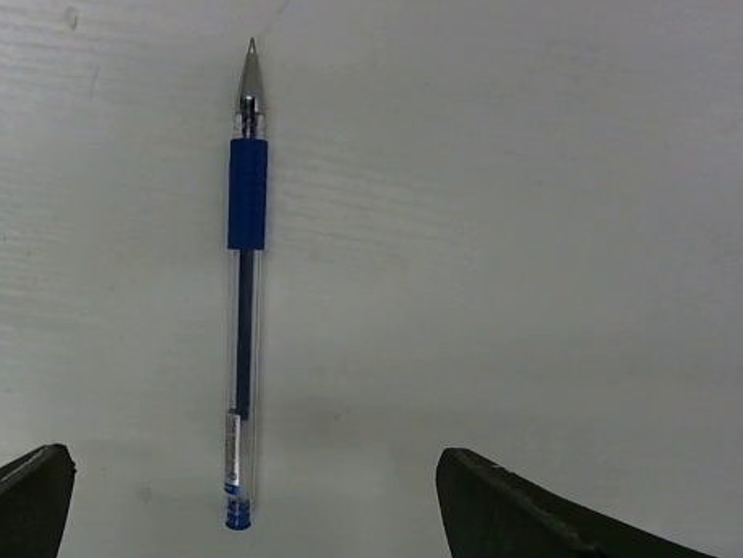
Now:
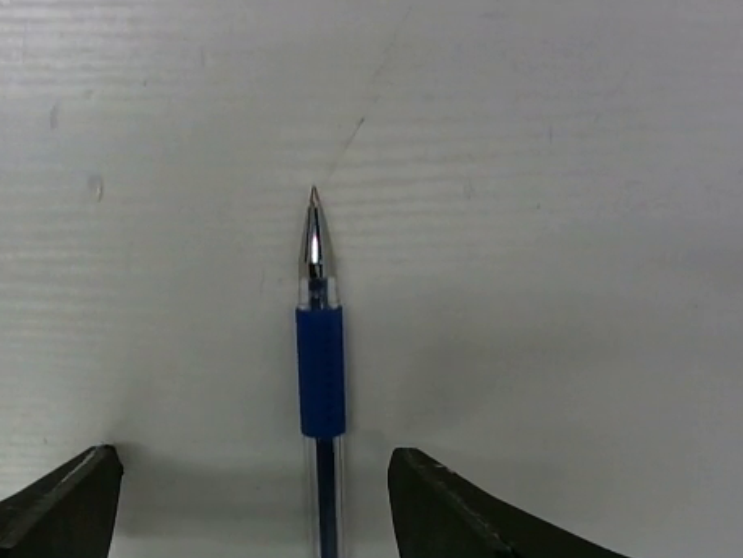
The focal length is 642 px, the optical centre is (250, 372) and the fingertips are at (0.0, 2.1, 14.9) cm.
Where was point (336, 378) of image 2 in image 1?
[259, 200]
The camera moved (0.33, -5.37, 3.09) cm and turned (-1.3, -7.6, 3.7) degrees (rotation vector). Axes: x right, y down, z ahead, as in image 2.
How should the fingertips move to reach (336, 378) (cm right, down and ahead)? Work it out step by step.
Match in image 1: (259, 200)
Lens distortion: small
Without the rotation = (259, 200) rotated by (1.3, 7.6, -3.7) degrees = (333, 180)
Disparity in y = 180 - 378 = -198 px
Pixels from centre = 180 - 372 = -192 px
Depth = (focal length * move down - pixels from centre * move ahead) / disparity = (642 * (-5.37) - (-192) * 3.09) / (-198) = (-3447.54 - (-593.28)) / (-198) = -2854.26 / (-198) = 14.4 cm
Right of the camera = (x - centre x) * depth / focal length = (336 - 250) * 14.4 / 642 = 1.9 cm
Down from the camera = (y - centre y) * depth / focal length = (378 - 372) * 14.4 / 642 = 0.1 cm
Offset = (right, down, depth) - fingertips = (1.9, 0.1, 14.4) - (0.0, 2.1, 14.9) = (1.9, -2.0, -0.5) cm
Is that point where the fingertips would close? maybe
